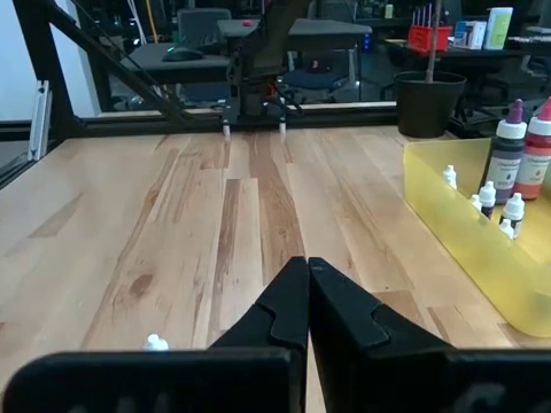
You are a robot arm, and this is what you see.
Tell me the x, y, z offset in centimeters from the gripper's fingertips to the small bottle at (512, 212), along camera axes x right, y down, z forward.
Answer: 22.9, -1.4, 26.0
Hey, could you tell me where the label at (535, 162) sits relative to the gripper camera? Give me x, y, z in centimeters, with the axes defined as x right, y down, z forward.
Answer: 30.5, -5.4, 42.9
